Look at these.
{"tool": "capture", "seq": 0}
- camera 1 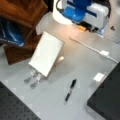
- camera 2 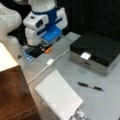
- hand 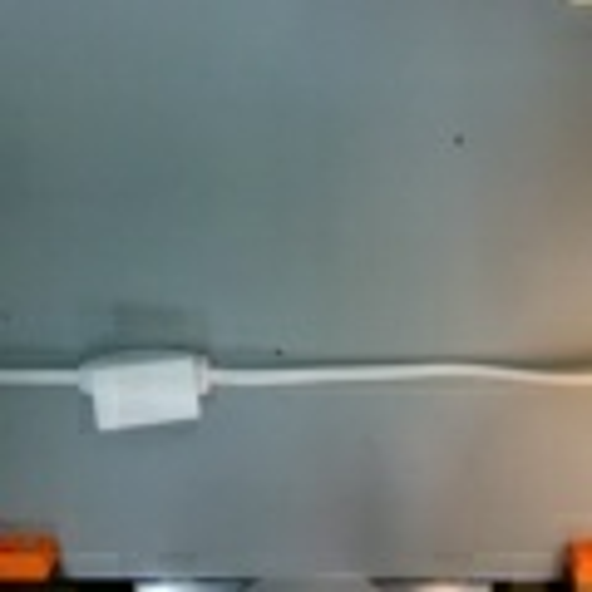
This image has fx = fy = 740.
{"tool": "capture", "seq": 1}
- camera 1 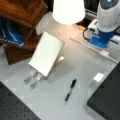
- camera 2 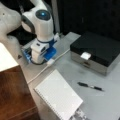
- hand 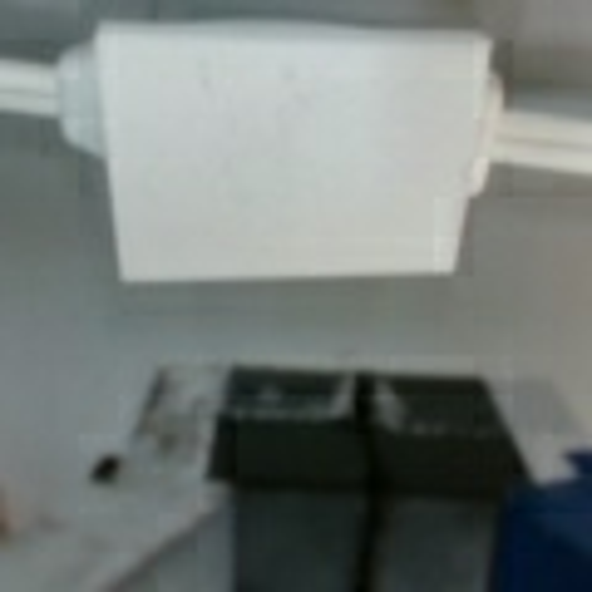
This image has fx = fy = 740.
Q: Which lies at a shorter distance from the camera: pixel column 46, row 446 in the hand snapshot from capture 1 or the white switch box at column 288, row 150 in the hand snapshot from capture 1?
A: the white switch box at column 288, row 150 in the hand snapshot from capture 1
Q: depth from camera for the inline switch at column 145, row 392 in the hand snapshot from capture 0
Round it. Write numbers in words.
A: thirteen inches
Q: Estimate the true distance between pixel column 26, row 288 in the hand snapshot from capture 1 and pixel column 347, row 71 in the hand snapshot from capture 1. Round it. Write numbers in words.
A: three inches
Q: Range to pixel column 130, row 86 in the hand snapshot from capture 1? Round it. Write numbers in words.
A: three inches
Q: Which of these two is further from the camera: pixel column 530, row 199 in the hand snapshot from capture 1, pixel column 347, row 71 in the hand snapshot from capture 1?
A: pixel column 530, row 199 in the hand snapshot from capture 1
